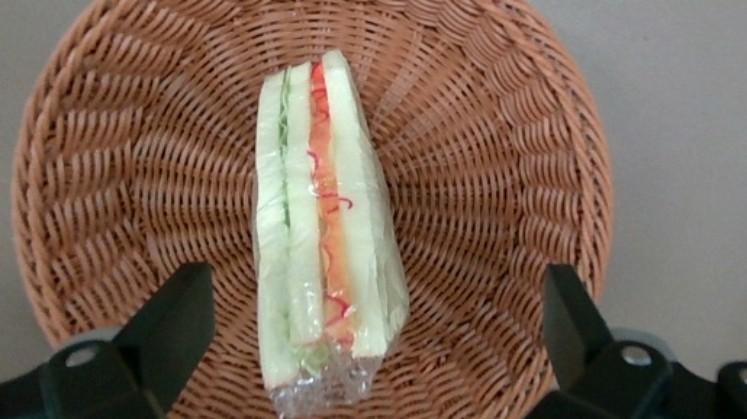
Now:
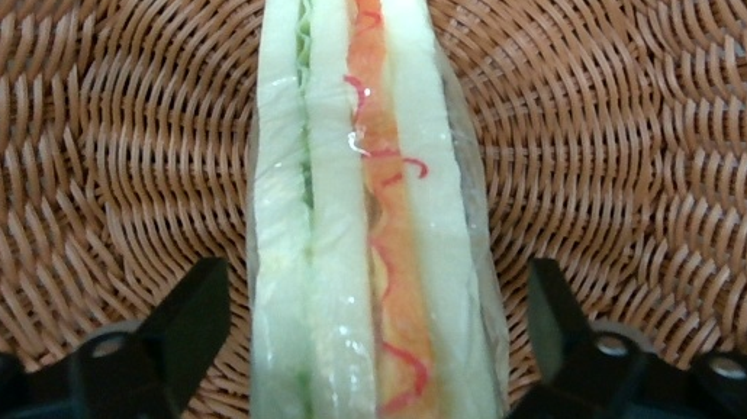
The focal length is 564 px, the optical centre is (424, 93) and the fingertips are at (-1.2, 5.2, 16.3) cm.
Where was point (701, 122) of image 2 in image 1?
[538, 169]
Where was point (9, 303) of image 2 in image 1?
[88, 299]
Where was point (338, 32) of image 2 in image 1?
[304, 123]
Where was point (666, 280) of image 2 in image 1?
[524, 273]
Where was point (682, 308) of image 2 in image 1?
[532, 290]
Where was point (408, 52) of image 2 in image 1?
[344, 137]
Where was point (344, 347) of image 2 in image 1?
[306, 296]
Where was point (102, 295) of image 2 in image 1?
[144, 296]
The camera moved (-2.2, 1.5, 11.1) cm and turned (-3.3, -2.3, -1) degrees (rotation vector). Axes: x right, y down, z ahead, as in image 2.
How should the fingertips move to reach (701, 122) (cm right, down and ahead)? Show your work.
In image 1: (538, 169)
Lens distortion: small
Corrected for the turn = (538, 169) rotated by (3.3, 2.3, 1) degrees = (560, 139)
Shift in x = 560 − 701 = -141 px
Pixels from centre = 560 − 424 = 136 px
Depth = (focal length × move right − pixels from centre × move ahead) ÷ shift = (564 × (-2.2) − 136 × 11.1) ÷ (-141) = (-1240.8 − 1509.6) ÷ (-141) = -2750.4 ÷ (-141) = 19.5 cm
Right of the camera = (x − centre x) × depth ÷ focal length = (701 − 424) × 19.5 ÷ 564 = 9.6 cm
Down from the camera = (y − centre y) × depth ÷ focal length = (122 − 93) × 19.5 ÷ 564 = 1.0 cm
Offset = (right, down, depth) − fingertips = (9.6, 1.0, 19.5) − (-1.2, 5.2, 16.3) = (10.8, -4.2, 3.2) cm
Is that point where the fingertips would close? no
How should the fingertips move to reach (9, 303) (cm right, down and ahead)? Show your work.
In image 1: (88, 299)
Lens distortion: small
Corrected for the turn = (88, 299) rotated by (3.3, 2.3, 1) degrees = (121, 253)
Shift in x = 121 − 9 = 112 px
Pixels from centre = 121 − 424 = -303 px
Depth = (focal length × move right − pixels from centre × move ahead) ÷ shift = (564 × (-2.2) − (-303) × 11.1) ÷ 112 = (-1240.8 − (-3363.3)) ÷ 112 = 2122.5 ÷ 112 = 19.0 cm
Right of the camera = (x − centre x) × depth ÷ focal length = (9 − 424) × 19.0 ÷ 564 = -14.0 cm
Down from the camera = (y − centre y) × depth ÷ focal length = (303 − 93) × 19.0 ÷ 564 = 7.1 cm
Offset = (right, down, depth) − fingertips = (-14.0, 7.1, 19.0) − (-1.2, 5.2, 16.3) = (-12.8, 1.9, 2.7) cm
Is that point where the fingertips would close? no
